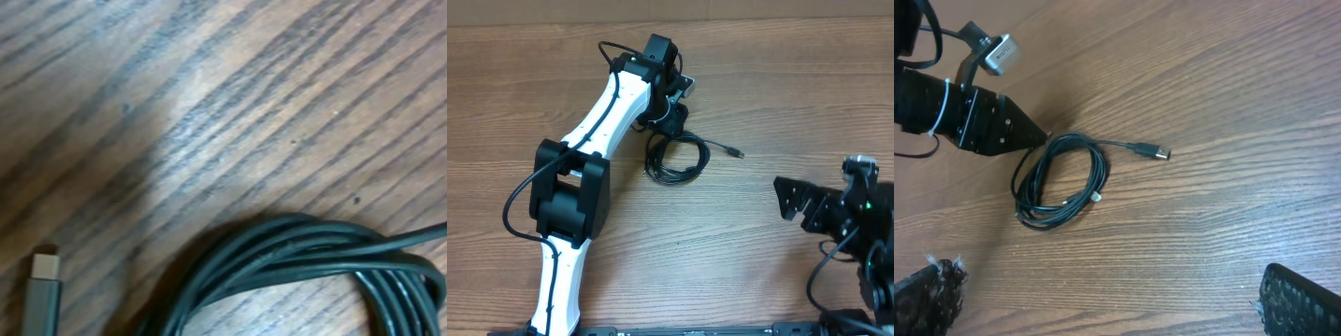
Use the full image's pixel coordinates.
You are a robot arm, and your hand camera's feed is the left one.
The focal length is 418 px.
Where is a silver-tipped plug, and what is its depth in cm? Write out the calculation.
Location: (41, 299)
Endpoints: (24, 312), (58, 317)
Apparent size = sqrt((58 - 24)^2 + (317 - 312)^2) = 34 px
Physical size: about 1.0 cm
Distance = focal length * physical size / apparent size = 418 * 1.0 / 34 = 12.3 cm
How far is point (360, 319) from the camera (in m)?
0.154
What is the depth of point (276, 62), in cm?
12.5
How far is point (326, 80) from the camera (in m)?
0.130
